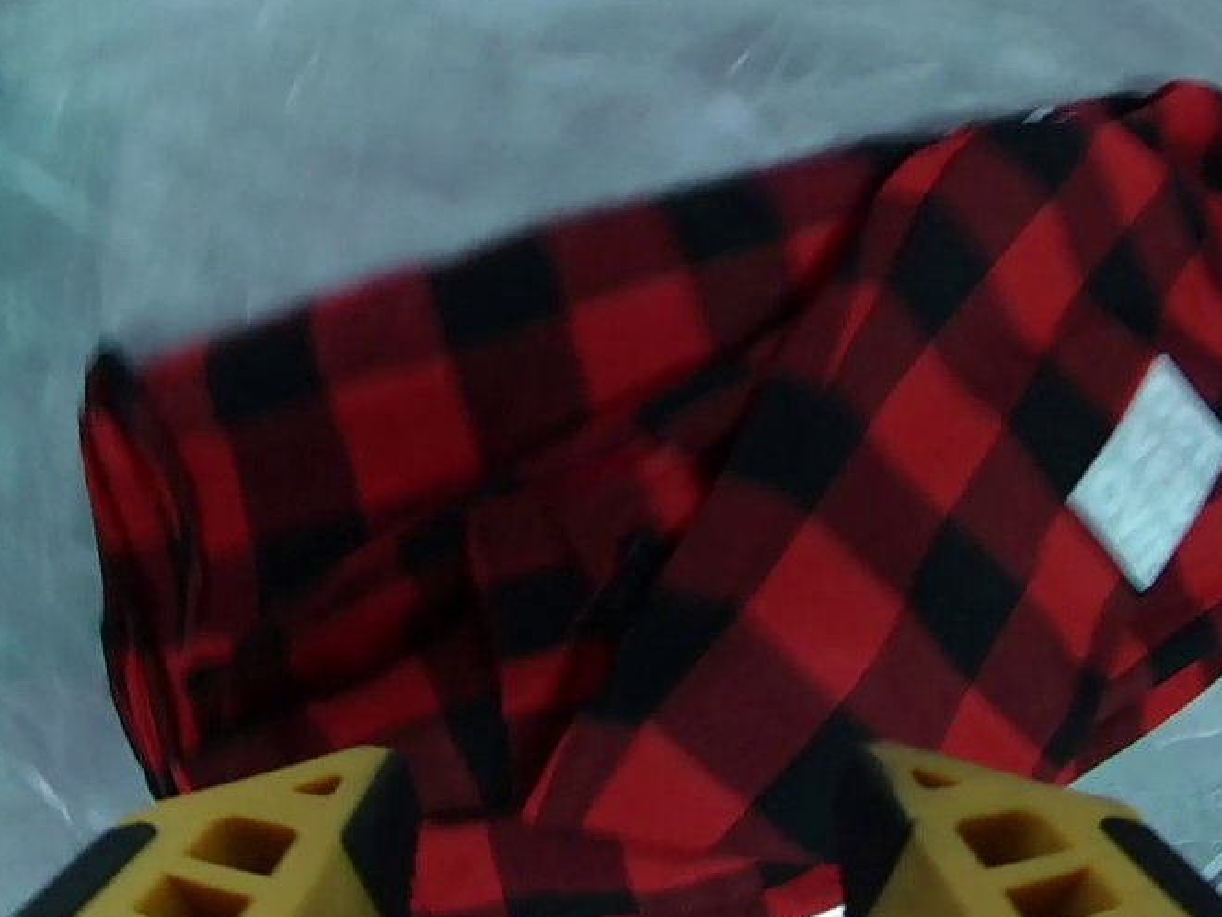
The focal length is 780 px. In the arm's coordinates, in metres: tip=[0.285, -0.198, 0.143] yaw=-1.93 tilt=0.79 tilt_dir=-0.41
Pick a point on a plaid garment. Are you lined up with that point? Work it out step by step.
Plaid garment: at (632, 510)
Spot straight below the gripper: (615, 712)
Gap right in the image ≈ 0.005 m
Gap up in the image ≈ 0.055 m
Image right, in the arm's axes = (cos(yaw), sin(yaw)) = (cos(-1.93), sin(-1.93)) = (-0.352, -0.936)
Image up, in the arm's axes = (-sin(yaw), cos(yaw)) = (0.936, -0.352)
Move = gap right × image right + gap up × image up = 0.005 × (-0.352, -0.936) + 0.055 × (0.936, -0.352) = (0.050, -0.024) m
Target = tip + move = (0.285, -0.198) + (0.050, -0.024) = (0.335, -0.222) m
Distance to move = √(0.050² + (-0.024)²) = 0.055 m
Lined up (within 0.02 m)? 0.055 ≥ 0.02, so no
